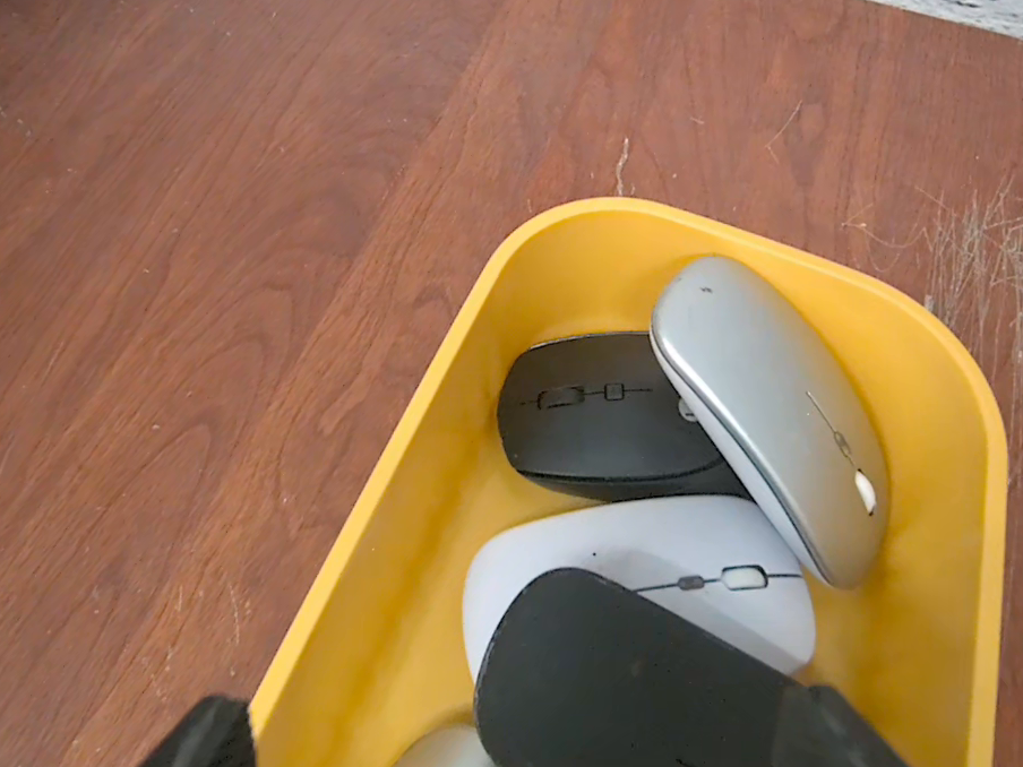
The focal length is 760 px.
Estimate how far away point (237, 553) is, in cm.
26.6
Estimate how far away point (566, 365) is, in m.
0.280
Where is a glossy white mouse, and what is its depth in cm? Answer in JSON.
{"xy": [697, 553], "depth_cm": 24.3}
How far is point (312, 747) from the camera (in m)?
0.211
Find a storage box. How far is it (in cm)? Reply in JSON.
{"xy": [366, 680], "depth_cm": 23.7}
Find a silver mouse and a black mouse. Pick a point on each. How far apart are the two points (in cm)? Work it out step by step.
Silver mouse: pixel (750, 364), depth ≈ 23.8 cm
Black mouse: pixel (599, 436), depth ≈ 26.4 cm
Offset in the image plane ≈ 5.1 cm
Depth offset = 26.4 - 23.8 = 2.6 cm
Straight-line distance = √(offset in the image plane² + depth offset²) = √(5.1² + 2.6²) = 5.7 cm
